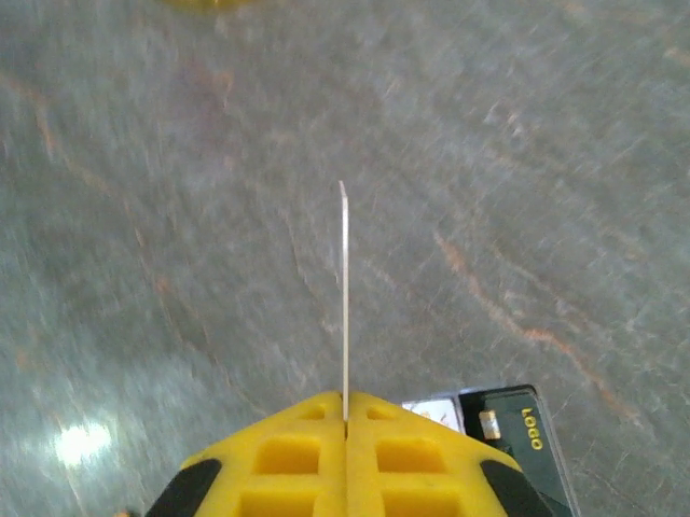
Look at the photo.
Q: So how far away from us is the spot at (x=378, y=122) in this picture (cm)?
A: ~34.1 centimeters
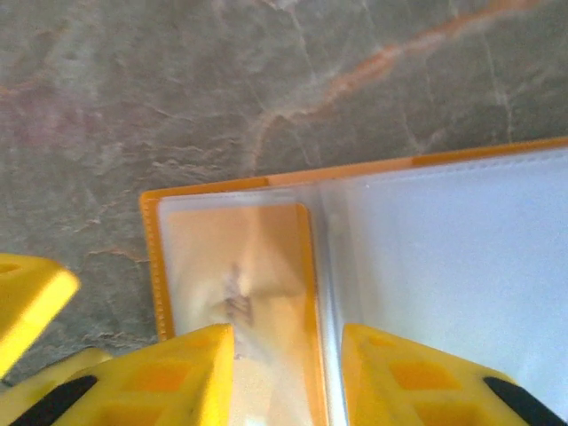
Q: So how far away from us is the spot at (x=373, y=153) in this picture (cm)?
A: ~9.5 centimeters
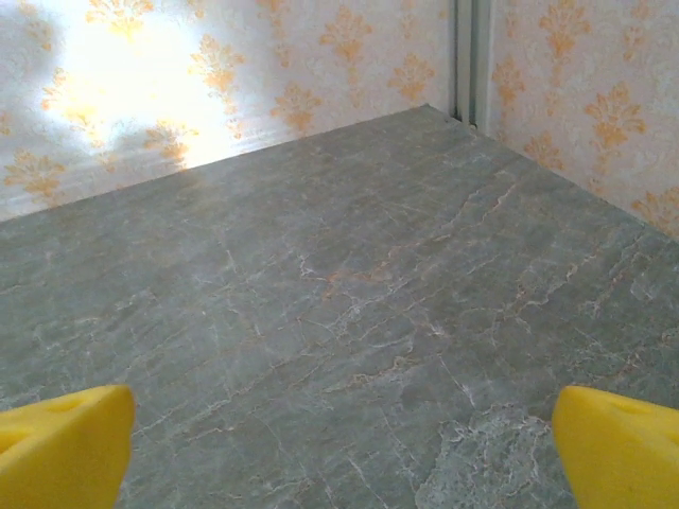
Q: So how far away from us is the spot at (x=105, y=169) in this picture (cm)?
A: ~44.9 centimeters
